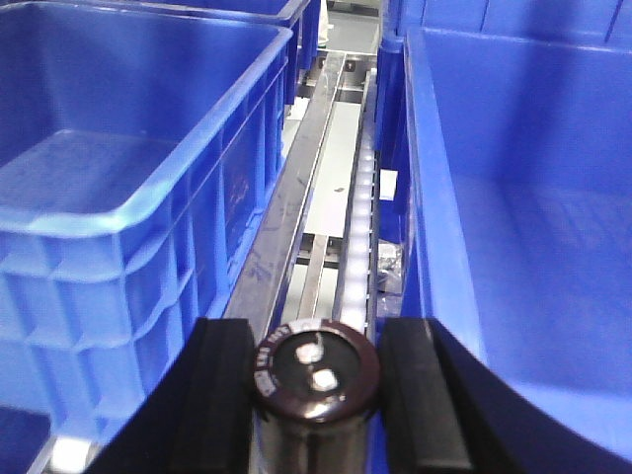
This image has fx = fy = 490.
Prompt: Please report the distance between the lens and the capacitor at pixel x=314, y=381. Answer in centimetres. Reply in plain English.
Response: The capacitor at pixel x=314, y=381 sits 9.6 cm from the camera.

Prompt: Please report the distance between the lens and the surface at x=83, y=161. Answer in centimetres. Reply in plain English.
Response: The surface at x=83, y=161 sits 58.9 cm from the camera.

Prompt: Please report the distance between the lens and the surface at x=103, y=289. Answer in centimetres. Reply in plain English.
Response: The surface at x=103, y=289 sits 23.6 cm from the camera.

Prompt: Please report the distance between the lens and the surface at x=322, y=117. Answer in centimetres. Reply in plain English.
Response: The surface at x=322, y=117 sits 73.2 cm from the camera.

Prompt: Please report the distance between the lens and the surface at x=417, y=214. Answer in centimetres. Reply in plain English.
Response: The surface at x=417, y=214 sits 23.2 cm from the camera.

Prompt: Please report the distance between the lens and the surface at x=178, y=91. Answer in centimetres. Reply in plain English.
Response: The surface at x=178, y=91 sits 60.3 cm from the camera.

